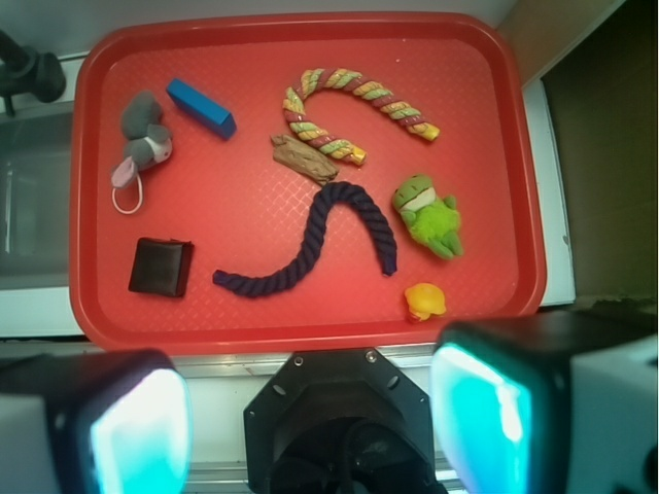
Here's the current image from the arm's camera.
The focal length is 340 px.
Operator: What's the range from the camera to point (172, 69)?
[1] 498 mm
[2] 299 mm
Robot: 2
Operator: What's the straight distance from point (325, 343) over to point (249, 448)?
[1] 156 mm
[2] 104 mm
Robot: 2
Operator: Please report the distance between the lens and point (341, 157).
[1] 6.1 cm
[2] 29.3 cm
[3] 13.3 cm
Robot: 2
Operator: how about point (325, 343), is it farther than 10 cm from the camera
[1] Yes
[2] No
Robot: 1
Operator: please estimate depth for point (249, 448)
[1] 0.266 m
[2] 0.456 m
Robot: 1
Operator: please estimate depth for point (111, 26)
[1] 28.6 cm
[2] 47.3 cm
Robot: 1
